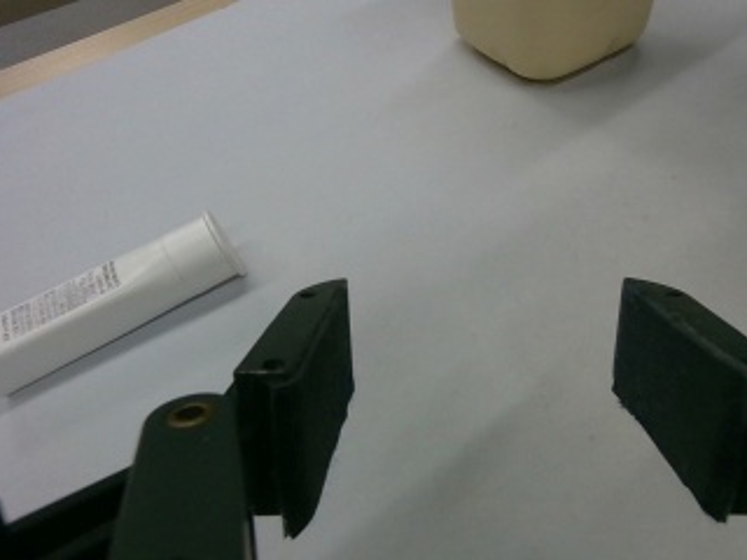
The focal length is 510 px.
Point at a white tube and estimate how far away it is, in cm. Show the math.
Position in the image: (12, 348)
Opposite edges: (79, 277), (111, 340)
Span in the image = sqrt((111 - 79)**2 + (340 - 277)**2) = 71 px
Physical span ~ 2.4 cm
Depth = focal length * physical span / span in the image = 510 * 2.4 / 71 = 17.2 cm
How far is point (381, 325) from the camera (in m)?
0.18
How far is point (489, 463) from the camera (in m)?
0.14
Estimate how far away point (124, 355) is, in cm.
17.7
